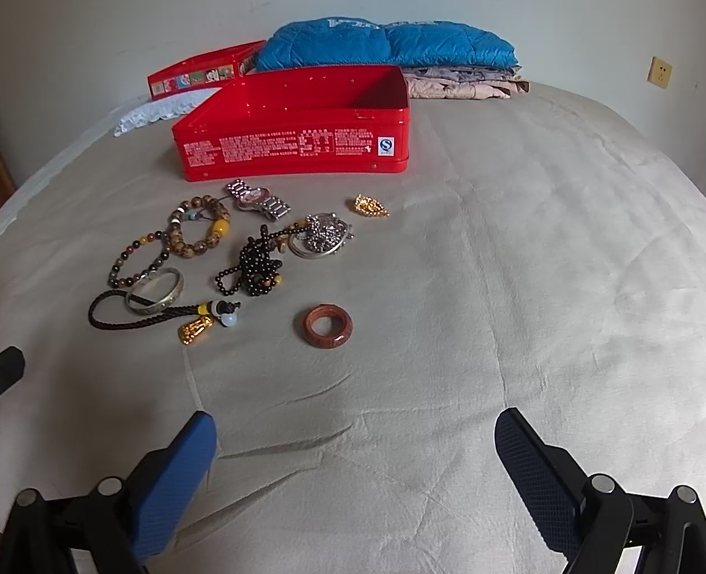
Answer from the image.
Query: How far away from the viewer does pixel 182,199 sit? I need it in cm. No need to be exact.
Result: about 33 centimeters
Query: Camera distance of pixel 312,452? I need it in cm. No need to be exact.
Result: about 16 centimeters
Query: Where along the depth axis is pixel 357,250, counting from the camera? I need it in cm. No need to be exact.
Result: about 26 centimeters
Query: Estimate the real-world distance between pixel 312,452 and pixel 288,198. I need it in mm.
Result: about 225 millimeters
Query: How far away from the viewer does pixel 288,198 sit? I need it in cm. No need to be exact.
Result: about 31 centimeters
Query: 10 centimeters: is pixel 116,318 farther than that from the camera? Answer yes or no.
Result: yes
